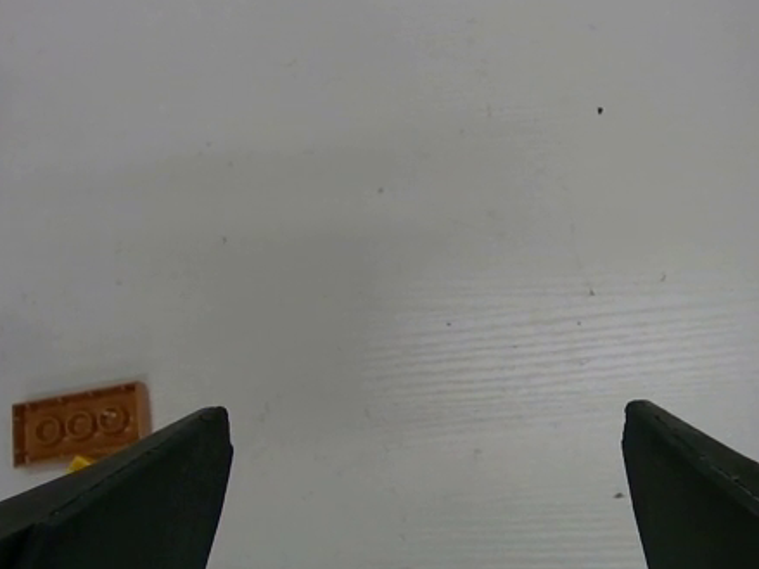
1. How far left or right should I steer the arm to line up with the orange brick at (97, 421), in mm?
left: 166
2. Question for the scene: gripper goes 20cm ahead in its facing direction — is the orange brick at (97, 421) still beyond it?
no
